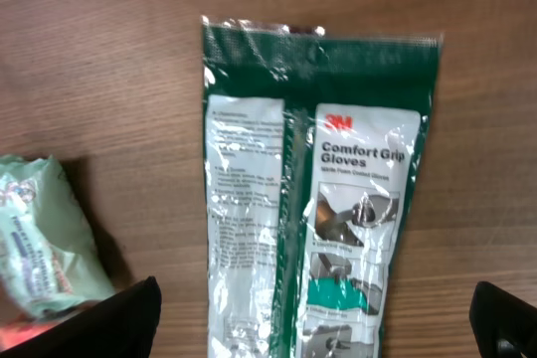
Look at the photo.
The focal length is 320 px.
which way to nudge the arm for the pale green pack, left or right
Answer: The side of the gripper that the pale green pack is on is the left.
